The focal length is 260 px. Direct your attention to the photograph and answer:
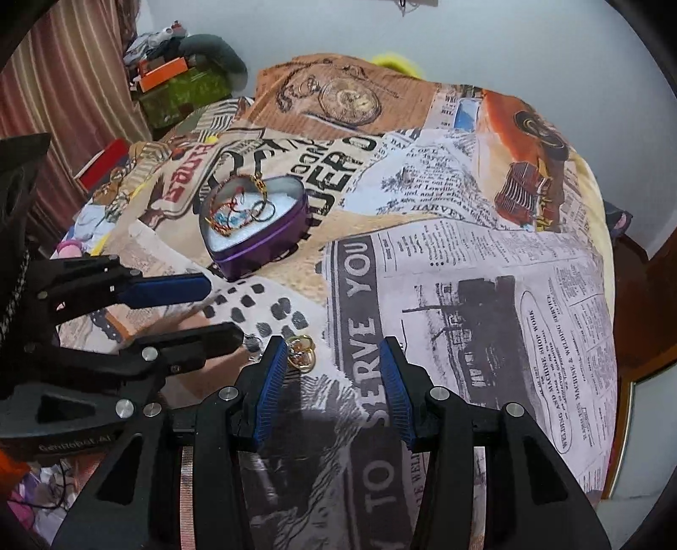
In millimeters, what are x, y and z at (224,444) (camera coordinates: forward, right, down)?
(55, -28, 44)

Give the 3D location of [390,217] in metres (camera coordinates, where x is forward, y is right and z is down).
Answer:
(0.206, 0.050, -0.051)

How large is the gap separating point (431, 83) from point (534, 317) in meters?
0.689

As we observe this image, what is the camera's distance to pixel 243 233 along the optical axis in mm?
205

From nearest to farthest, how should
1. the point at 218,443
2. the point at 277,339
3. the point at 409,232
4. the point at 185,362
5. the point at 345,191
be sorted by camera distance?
the point at 218,443, the point at 185,362, the point at 277,339, the point at 409,232, the point at 345,191

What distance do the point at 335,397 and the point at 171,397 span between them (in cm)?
9.3

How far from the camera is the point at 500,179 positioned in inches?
10.97

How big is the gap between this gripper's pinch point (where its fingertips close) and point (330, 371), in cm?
1.2

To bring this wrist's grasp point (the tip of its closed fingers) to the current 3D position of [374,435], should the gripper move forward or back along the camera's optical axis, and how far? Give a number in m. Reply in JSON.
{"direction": "back", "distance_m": 0.021}

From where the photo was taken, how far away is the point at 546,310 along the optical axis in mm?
160

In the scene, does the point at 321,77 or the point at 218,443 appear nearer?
the point at 218,443

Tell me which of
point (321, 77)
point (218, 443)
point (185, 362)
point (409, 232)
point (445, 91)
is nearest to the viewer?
point (218, 443)

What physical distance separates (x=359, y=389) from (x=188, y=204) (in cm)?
27.8

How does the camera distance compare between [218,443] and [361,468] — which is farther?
[361,468]

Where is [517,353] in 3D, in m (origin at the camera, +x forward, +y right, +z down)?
(0.143, 0.131, 0.052)

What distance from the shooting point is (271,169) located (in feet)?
0.894

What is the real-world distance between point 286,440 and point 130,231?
0.972 ft

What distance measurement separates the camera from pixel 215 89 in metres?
1.190

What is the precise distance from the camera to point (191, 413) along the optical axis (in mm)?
68

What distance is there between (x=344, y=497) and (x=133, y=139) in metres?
1.961

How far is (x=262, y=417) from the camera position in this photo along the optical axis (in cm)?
7.2

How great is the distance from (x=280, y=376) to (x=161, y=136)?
6.247 feet

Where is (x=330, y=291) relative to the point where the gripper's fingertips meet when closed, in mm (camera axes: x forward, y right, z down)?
(28, -1, -29)

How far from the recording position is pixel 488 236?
0.193 meters

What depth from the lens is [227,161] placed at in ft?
0.941

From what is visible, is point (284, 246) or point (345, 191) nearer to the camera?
point (284, 246)

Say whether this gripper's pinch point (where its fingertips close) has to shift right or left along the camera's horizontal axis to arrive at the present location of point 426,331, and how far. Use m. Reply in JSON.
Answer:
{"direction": "right", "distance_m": 0.057}
